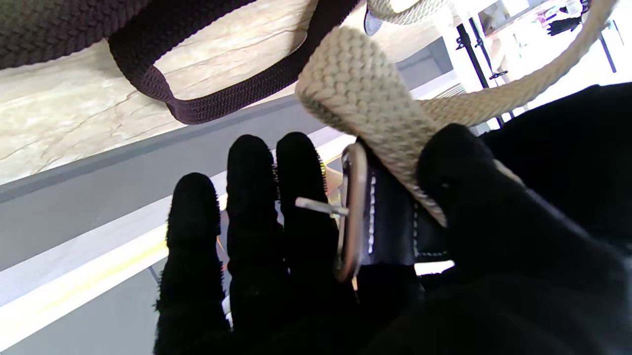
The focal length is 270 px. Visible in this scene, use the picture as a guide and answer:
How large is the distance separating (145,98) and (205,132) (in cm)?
16.4

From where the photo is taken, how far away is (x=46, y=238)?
287 millimetres

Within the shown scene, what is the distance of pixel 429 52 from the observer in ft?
3.041

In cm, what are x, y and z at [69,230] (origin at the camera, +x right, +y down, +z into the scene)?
(-27.7, 5.9, 30.0)

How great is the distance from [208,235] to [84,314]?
0.295 metres

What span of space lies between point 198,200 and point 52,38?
0.092 meters

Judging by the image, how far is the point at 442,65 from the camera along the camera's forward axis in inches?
37.31

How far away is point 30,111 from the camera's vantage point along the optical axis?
0.192 meters

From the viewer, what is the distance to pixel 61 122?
225 mm

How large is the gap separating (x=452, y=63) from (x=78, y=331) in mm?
1147

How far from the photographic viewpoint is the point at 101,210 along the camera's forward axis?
321 millimetres

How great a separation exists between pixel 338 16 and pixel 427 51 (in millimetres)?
812

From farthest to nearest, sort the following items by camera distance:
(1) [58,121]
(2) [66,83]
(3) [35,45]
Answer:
(1) [58,121] > (2) [66,83] > (3) [35,45]

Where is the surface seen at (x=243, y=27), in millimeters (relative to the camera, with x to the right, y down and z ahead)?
(-60, -125, 224)

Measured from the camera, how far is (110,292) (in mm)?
299

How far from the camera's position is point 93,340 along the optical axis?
27.9 centimetres

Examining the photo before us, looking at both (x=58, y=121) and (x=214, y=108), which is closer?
(x=58, y=121)

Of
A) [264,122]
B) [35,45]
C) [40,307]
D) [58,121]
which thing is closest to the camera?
[35,45]

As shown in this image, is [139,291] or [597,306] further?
[139,291]

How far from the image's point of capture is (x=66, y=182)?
1.029ft

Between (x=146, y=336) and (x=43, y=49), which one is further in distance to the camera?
(x=146, y=336)

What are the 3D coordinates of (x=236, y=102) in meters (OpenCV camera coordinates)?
(-0.099, -0.094, 0.337)
